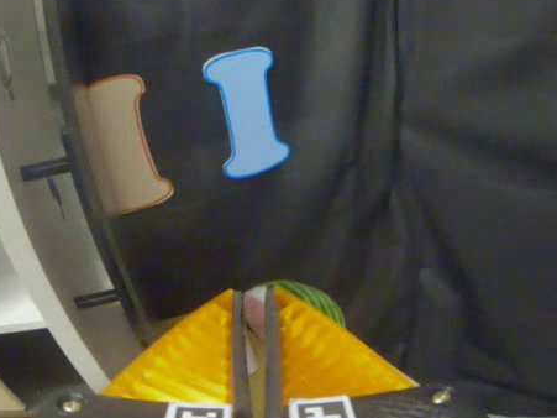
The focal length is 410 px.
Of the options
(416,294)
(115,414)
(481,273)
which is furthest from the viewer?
(416,294)

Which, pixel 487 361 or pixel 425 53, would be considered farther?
pixel 487 361

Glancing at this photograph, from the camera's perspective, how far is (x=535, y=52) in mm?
474

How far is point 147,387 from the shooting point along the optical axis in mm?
92

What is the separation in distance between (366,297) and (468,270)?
1.011 feet

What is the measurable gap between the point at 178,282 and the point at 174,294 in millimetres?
38

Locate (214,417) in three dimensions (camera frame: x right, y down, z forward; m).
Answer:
(-0.012, 0.053, 0.076)

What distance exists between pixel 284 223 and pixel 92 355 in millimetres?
662

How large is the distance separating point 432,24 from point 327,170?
385mm

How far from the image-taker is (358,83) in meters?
0.725

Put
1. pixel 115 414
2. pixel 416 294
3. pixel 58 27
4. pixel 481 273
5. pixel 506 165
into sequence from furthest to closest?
pixel 416 294 > pixel 481 273 > pixel 506 165 > pixel 58 27 > pixel 115 414

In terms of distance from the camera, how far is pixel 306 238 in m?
0.872

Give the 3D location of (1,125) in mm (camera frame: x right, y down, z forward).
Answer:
(-125, -37, 144)

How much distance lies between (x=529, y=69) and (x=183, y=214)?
26.88 inches

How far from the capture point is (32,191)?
17.7cm

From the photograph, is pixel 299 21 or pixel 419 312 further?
pixel 419 312

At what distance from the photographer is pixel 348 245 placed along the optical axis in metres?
0.909

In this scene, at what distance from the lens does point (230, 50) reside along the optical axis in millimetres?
660

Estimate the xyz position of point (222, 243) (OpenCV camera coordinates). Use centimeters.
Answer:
(-11.4, 8.2, 81.9)

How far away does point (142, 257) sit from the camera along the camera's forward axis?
2.493 ft

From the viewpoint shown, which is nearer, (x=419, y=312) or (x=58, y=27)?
(x=58, y=27)

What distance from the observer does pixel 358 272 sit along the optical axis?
96.7cm

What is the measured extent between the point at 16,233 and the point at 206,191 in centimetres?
61.5
